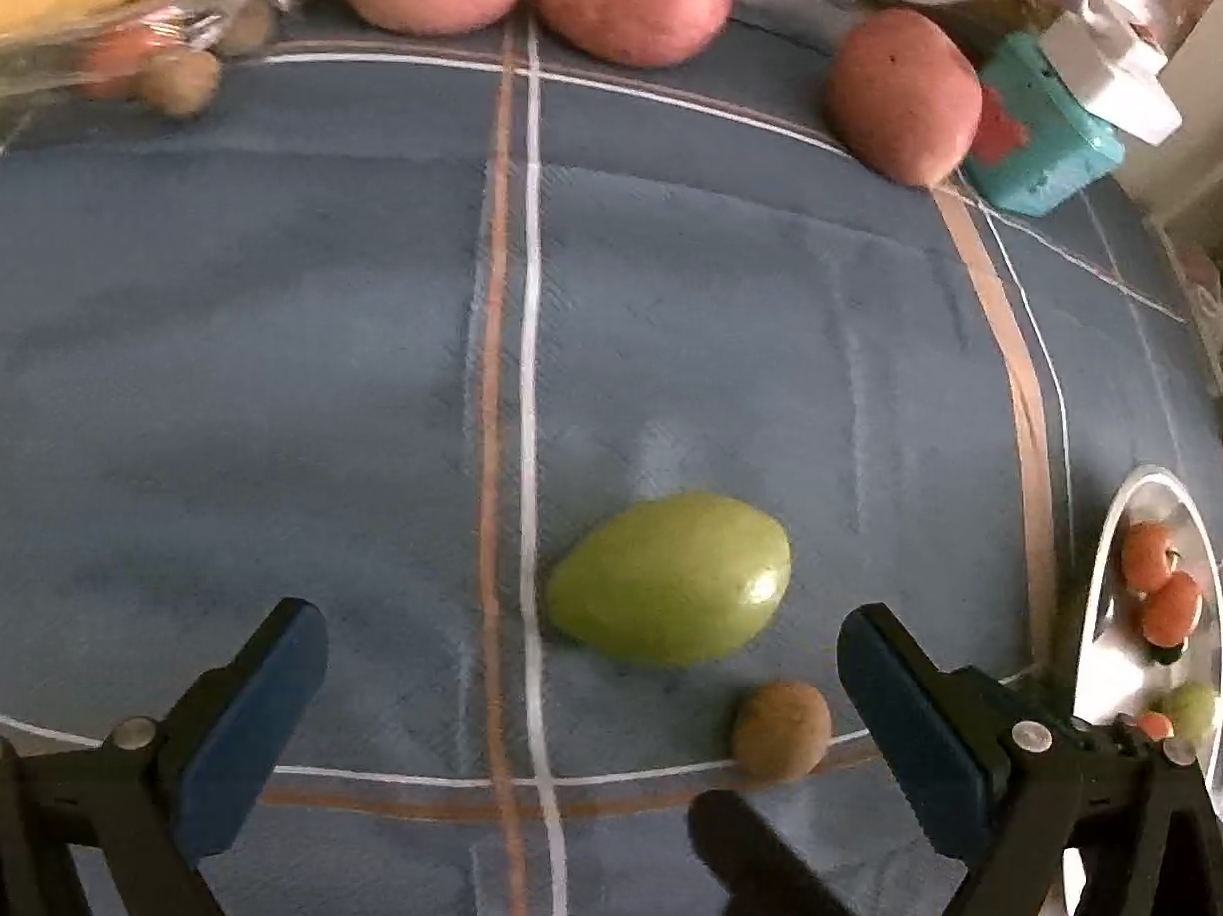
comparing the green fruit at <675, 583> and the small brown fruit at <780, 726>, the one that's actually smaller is the small brown fruit.
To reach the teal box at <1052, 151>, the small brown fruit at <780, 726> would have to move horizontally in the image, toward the right.
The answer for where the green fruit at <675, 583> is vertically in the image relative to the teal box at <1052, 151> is down.
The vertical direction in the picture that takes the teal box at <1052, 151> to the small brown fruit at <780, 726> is down.
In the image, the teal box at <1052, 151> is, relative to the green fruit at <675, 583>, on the right.
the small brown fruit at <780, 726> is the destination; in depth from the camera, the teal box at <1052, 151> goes closer
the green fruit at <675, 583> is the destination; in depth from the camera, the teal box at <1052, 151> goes closer
